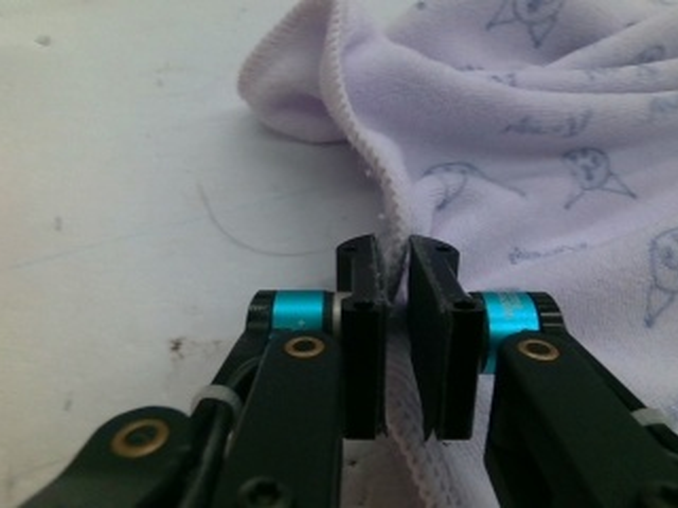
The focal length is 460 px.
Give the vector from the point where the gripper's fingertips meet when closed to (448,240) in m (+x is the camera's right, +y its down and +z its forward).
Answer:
(0.018, -0.011, 0.013)

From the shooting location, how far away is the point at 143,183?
0.150 metres

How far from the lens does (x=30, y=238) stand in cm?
13.5

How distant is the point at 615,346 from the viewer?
4.12 inches

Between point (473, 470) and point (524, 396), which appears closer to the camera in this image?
point (524, 396)

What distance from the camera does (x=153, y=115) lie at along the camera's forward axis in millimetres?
169

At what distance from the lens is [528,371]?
0.066m

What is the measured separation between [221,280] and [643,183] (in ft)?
0.449

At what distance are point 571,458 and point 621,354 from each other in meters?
0.064

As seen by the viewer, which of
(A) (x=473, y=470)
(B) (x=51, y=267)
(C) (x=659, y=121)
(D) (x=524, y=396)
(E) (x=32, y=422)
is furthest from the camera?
(C) (x=659, y=121)

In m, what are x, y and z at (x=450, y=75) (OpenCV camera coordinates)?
(0.034, -0.054, 0.138)

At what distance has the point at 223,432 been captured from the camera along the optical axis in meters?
0.062

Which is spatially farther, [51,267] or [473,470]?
[51,267]

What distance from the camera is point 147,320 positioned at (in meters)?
0.123

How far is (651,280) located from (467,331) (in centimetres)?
6.9

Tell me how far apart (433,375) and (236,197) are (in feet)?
0.301

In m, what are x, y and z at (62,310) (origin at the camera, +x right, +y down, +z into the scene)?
(-0.073, 0.015, 0.123)

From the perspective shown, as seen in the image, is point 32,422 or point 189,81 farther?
point 189,81

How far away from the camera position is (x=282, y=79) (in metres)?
0.144

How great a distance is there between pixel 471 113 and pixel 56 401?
137 mm

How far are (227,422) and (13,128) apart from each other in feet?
0.505

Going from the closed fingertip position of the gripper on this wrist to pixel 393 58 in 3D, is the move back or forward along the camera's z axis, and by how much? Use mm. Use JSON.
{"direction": "forward", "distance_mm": 19}

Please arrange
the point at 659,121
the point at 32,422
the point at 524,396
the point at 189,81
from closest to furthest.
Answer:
1. the point at 524,396
2. the point at 32,422
3. the point at 659,121
4. the point at 189,81

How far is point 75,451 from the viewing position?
0.104 meters

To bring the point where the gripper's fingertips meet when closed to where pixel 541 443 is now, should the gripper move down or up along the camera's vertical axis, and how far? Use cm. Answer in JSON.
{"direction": "down", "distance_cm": 1.7}

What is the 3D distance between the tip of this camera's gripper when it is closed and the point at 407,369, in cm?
2.5

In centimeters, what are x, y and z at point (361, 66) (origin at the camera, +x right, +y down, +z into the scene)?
(0.6, -5.3, 13.1)
